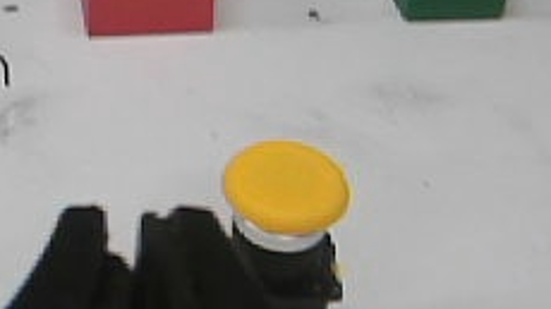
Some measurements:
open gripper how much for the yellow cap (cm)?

3.7 centimetres

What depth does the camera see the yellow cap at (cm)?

34.7 centimetres

